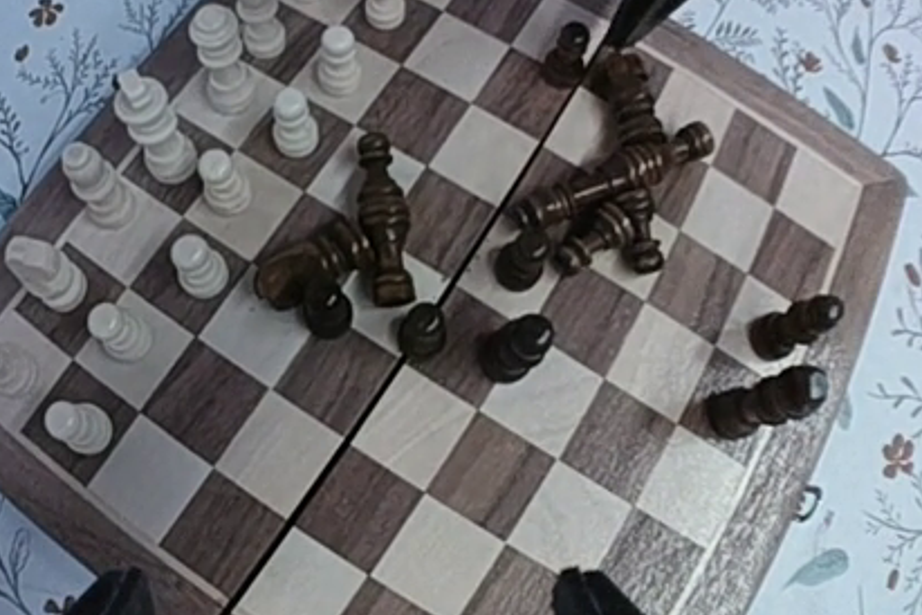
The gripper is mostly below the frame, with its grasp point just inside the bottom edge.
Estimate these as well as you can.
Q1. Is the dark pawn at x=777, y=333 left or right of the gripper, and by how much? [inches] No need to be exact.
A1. Right: 5 inches.

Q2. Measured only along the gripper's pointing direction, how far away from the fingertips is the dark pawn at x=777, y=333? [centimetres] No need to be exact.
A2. About 12 centimetres.

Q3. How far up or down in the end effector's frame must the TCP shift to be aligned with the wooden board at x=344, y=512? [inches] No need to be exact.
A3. Down: 3 inches.

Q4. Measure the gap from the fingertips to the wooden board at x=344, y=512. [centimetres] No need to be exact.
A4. About 13 centimetres.

